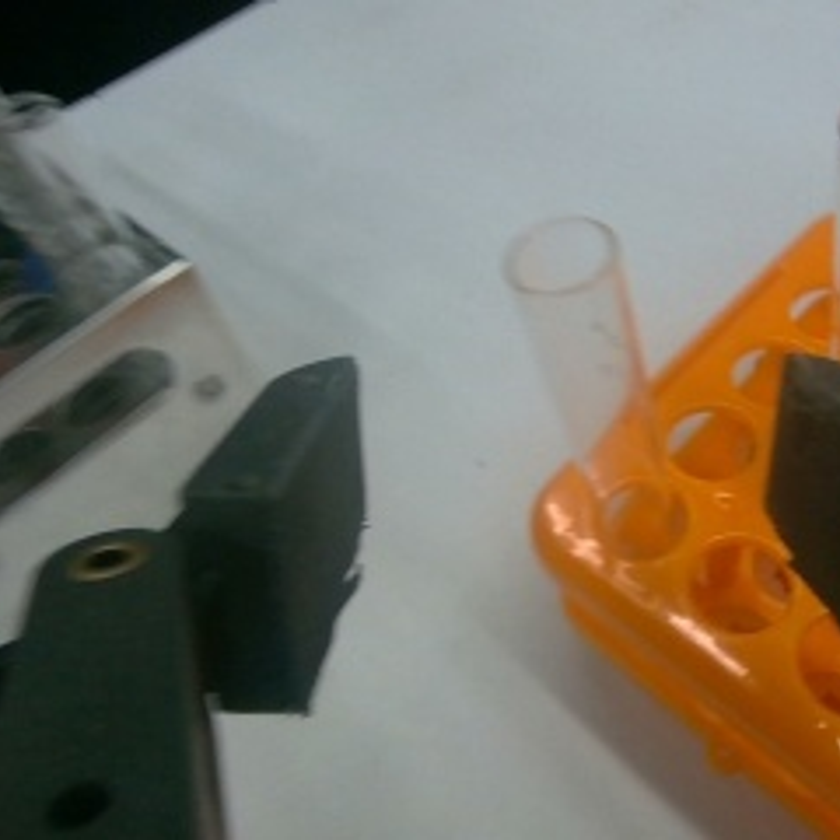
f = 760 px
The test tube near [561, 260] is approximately 0.6 inches in width.
